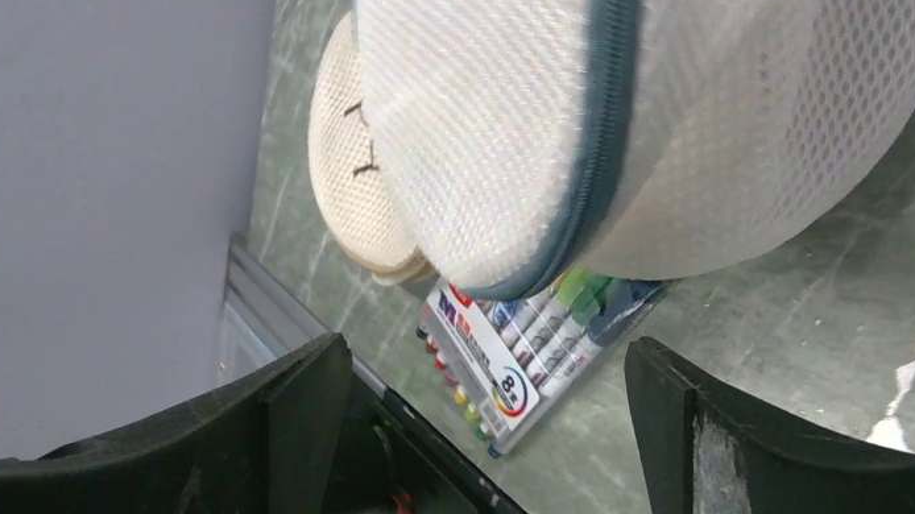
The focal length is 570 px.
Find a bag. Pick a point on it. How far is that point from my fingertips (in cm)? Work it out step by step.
Where the fingertips would meet: pixel (486, 352), depth ~ 14.9 cm
Bag: pixel (628, 115), depth ~ 10.6 cm
Forward = object depth - fingertip depth = 10.6 - 14.9 = -4.3 cm
Right of the fingertips ~ 2.8 cm
Down from the fingertips ~ -4.9 cm
Distance = sqrt(forward**2 + right**2 + down**2) = sqrt((-4.3)**2 + 2.8**2 + (-4.9)**2) = 7.1 cm
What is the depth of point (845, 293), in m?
0.20
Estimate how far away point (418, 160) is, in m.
0.20
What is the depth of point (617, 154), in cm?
11.0
